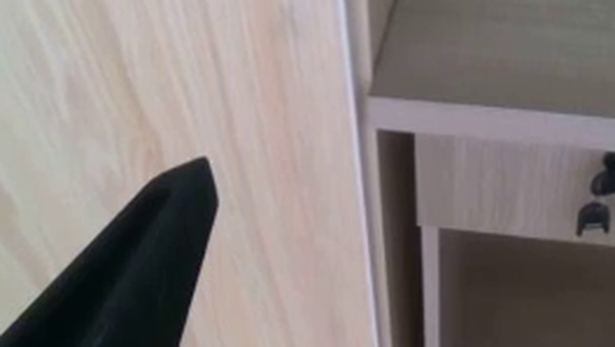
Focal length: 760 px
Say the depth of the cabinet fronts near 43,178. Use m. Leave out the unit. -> 0.64
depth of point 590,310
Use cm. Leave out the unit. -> 100
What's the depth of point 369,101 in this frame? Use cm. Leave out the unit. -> 51
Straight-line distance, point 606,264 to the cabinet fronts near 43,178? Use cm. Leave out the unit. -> 76
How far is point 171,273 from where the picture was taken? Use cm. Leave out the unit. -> 12
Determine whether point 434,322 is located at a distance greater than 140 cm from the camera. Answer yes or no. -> No
